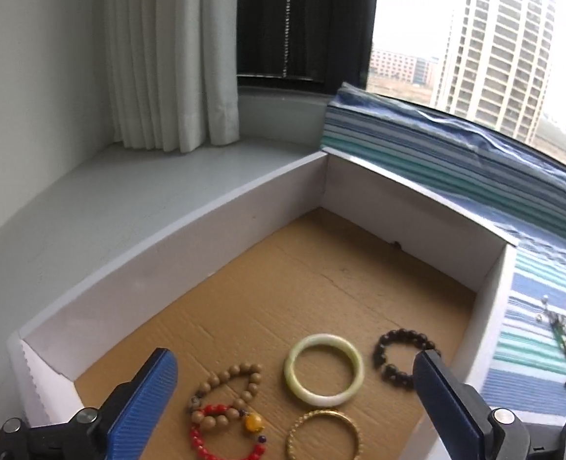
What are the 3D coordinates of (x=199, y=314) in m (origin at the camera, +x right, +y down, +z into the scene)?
(-0.097, 0.094, 0.327)

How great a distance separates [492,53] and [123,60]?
3.005ft

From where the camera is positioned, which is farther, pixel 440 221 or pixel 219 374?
pixel 440 221

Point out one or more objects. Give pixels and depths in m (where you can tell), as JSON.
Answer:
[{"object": "red bead bracelet", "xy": [223, 453]}, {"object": "pale jade bangle", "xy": [325, 376]}, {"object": "wooden bead bracelet", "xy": [223, 384]}, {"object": "dark bead bracelet", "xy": [394, 355]}, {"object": "grey window ledge", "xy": [124, 188]}, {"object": "white curtain", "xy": [168, 41], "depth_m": 0.534}]

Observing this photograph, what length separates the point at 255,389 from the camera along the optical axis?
254mm

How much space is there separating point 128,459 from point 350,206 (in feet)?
1.45

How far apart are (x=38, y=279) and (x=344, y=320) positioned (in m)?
0.47

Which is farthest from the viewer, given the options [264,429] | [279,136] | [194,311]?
[279,136]

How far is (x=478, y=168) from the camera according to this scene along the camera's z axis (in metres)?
0.56

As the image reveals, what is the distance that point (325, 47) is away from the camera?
680 millimetres

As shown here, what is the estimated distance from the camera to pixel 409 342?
302 millimetres

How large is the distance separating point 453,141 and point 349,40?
355 mm

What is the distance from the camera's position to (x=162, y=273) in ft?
1.00

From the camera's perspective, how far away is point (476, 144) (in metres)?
0.55

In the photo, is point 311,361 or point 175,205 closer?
point 311,361

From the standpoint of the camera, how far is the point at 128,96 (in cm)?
63.8

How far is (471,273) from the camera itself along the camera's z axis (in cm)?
35.8

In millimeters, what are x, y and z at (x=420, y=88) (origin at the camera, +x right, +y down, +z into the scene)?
(354, -386, 678)
